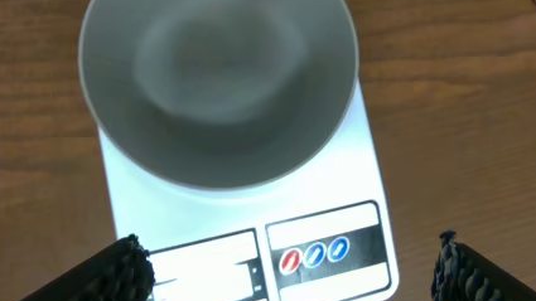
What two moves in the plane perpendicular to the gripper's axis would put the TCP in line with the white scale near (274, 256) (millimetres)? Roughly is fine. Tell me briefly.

You'd move 11 millimetres left and 98 millimetres down.

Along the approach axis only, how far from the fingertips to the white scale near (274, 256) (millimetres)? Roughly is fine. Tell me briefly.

About 104 millimetres along the axis.

